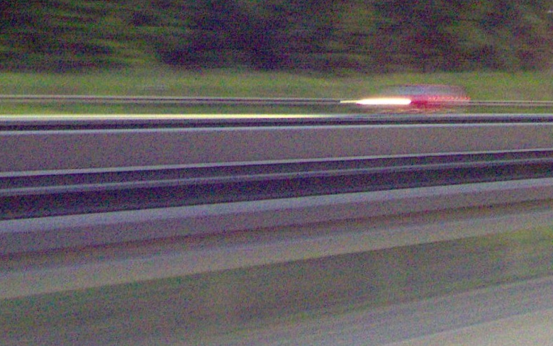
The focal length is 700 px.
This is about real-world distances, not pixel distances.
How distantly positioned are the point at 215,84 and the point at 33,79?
9046 millimetres

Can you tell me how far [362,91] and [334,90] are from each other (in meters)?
2.05

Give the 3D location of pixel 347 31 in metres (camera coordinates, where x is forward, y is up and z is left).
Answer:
(43.74, 8.60, -4.47)

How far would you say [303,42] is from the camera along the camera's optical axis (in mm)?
45716

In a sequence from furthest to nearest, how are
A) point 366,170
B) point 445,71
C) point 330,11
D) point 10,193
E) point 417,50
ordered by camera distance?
point 417,50 > point 330,11 > point 445,71 > point 366,170 > point 10,193

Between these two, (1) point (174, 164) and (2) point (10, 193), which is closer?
(1) point (174, 164)

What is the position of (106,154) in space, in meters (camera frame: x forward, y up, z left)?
(3.61, 0.10, 0.88)

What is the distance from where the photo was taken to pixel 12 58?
3825 centimetres

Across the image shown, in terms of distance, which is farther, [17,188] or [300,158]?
[17,188]

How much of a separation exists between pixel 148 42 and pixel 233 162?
122 ft

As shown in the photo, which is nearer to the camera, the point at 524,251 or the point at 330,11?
the point at 524,251

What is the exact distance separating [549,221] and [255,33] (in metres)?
43.4

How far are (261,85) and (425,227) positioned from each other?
32.5 meters

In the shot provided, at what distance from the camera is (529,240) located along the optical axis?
281 inches

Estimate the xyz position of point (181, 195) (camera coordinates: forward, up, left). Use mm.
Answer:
(5686, -170, 769)

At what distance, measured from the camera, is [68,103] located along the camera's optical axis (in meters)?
30.3

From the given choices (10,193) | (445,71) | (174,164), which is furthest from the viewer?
(445,71)

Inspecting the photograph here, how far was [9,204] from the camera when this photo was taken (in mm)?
4965

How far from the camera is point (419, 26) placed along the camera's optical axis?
1932 inches

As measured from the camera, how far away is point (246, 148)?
4.05 metres

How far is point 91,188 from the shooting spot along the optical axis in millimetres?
5076

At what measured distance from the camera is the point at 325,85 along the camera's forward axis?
3882 centimetres

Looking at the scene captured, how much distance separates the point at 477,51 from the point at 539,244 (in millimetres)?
47946
